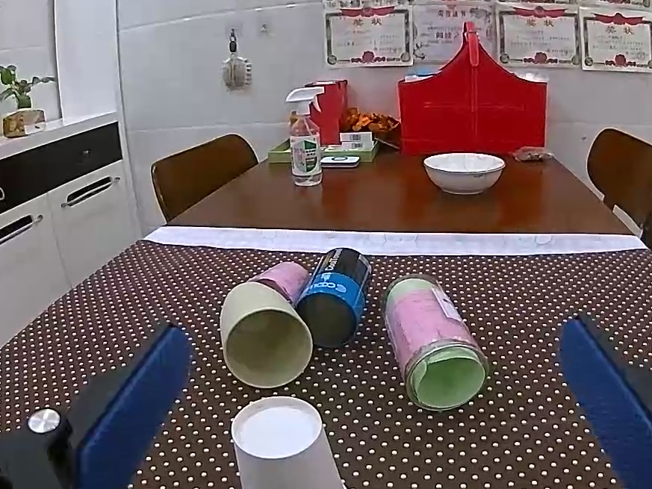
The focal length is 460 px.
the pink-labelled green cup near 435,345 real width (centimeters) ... 7
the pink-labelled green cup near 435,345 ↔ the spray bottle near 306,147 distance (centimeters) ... 72
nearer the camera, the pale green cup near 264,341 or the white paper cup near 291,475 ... white paper cup
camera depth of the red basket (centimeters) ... 123
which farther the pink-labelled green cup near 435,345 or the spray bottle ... spray bottle
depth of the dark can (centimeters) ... 43
